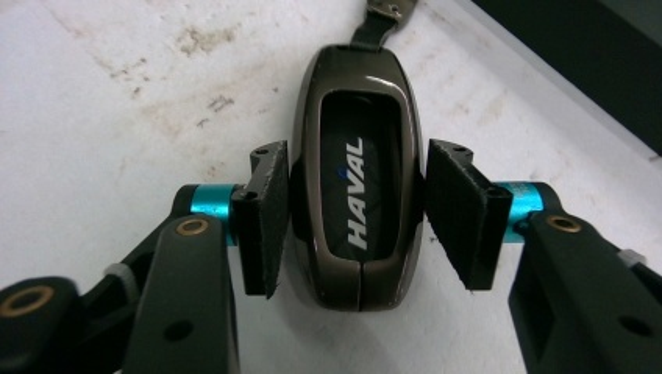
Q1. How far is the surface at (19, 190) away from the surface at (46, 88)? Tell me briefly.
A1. From the surface at (19, 190) to the surface at (46, 88) it is 0.039 m.

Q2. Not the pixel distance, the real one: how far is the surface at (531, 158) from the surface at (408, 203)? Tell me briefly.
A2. The surface at (531, 158) and the surface at (408, 203) are 0.066 m apart.

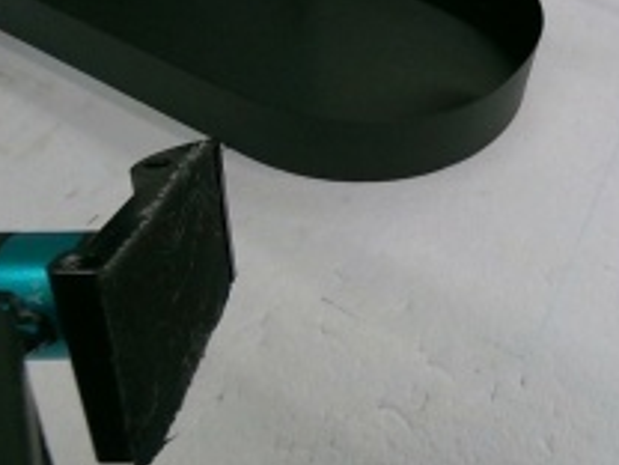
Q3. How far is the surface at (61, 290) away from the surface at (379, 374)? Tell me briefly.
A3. From the surface at (61, 290) to the surface at (379, 374) it is 0.129 m.

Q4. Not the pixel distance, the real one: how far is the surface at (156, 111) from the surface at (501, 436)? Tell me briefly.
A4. The surface at (156, 111) and the surface at (501, 436) are 0.177 m apart.

